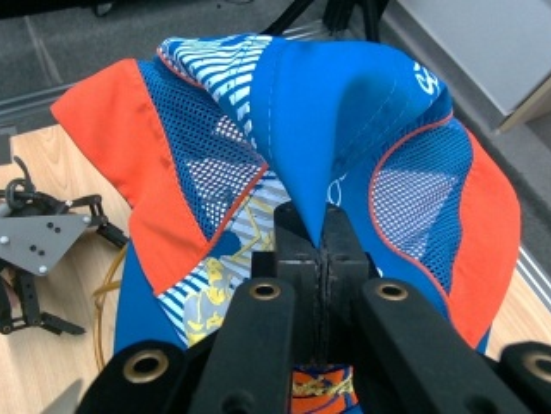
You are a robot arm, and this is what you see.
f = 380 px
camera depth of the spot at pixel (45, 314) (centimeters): 35.2
